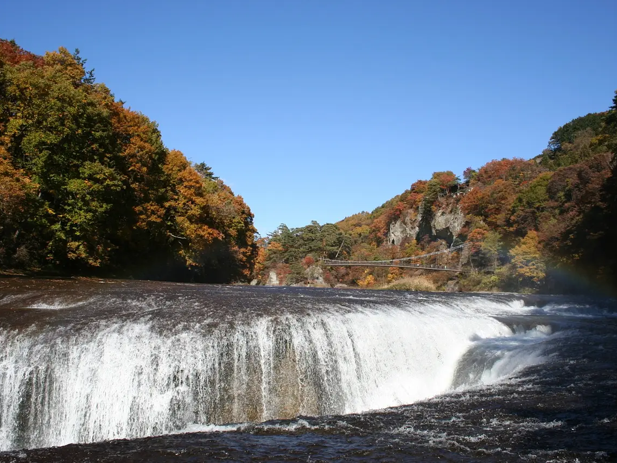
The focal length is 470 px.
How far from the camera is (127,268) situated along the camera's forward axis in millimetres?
31347

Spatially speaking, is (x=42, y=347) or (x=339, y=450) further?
(x=42, y=347)

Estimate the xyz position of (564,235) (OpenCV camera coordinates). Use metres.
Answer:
(20.13, 0.30, 37.07)

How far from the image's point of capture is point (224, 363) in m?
10.9

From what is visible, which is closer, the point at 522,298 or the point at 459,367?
the point at 459,367

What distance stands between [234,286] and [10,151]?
44.6 ft

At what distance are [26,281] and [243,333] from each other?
1098 centimetres

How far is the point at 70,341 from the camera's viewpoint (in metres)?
10.1

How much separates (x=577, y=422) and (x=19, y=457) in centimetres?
968

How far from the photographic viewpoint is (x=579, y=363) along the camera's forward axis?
12.5 m

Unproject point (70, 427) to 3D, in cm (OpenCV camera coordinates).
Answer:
(-466, 386, 929)

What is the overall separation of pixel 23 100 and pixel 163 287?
10905mm

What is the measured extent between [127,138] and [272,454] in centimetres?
2752

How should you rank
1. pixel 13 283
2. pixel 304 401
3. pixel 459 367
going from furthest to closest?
pixel 13 283 > pixel 459 367 > pixel 304 401

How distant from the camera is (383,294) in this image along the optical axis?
958 inches

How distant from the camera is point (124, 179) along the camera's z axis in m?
27.1

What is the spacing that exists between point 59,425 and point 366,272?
220 feet

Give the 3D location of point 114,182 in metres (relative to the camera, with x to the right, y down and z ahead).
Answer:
(-9.60, -2.44, 23.43)

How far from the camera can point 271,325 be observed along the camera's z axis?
12034 mm

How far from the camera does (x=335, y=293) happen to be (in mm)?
24433

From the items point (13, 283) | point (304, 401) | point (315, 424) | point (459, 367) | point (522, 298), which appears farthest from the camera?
point (522, 298)

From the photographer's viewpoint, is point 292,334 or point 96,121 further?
point 96,121

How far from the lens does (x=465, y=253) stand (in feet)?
211
